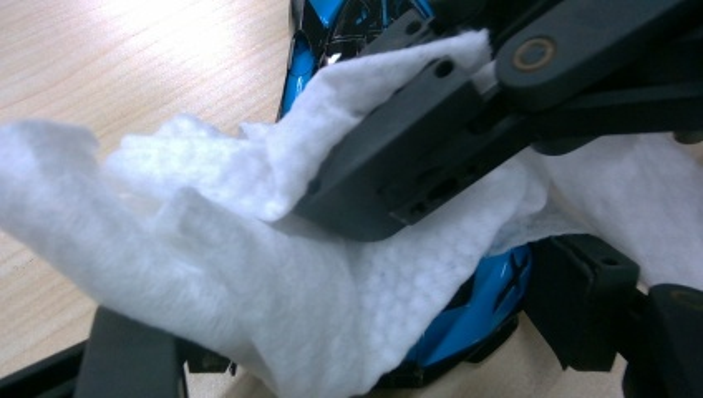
Input: Tell me the distance between the surface at [597, 312] and the surface at [161, 193]. I need it in m. Answer in JSON.
Output: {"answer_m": 0.074}
Input: Looking at this photo, what's the depth of the surface at [161, 193]? I need it in m. Answer in JSON.
Output: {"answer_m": 0.053}
Input: How much farther from the camera is the surface at [58, 53] than the surface at [421, 362]? I need it in m. Answer in JSON.
Output: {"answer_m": 0.076}
Input: Depth of the surface at [193, 126] from the viewer? I need it in m. Answer in JSON.
Output: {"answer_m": 0.065}
Input: Which has more distance from the camera: the surface at [118, 70] or the surface at [564, 254]? Answer in JSON.
Output: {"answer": "surface at [118, 70]"}
Input: The surface at [118, 70] and the surface at [564, 254]: distance? I need it in m. Answer in JSON.
Output: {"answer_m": 0.171}
